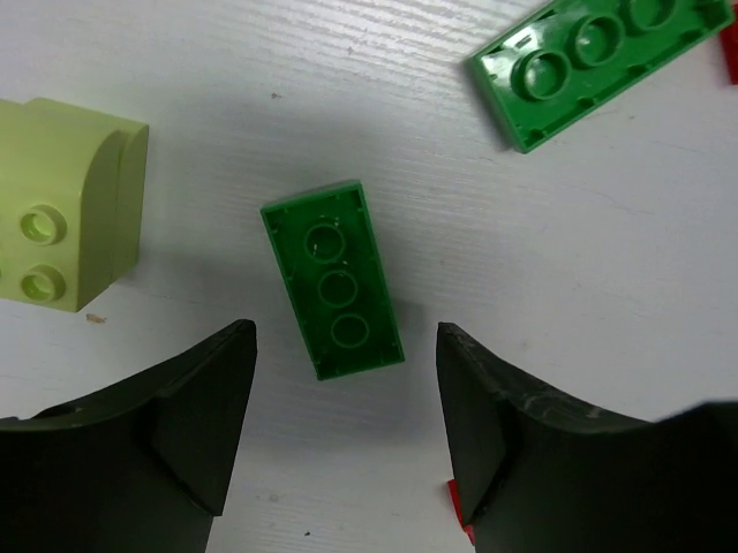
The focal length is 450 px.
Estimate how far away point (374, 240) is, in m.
0.143
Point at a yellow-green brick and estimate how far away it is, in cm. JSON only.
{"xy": [73, 161], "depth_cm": 10.8}
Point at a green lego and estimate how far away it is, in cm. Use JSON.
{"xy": [321, 235], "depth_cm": 14.5}
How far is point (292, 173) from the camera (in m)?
0.145
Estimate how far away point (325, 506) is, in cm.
19.9
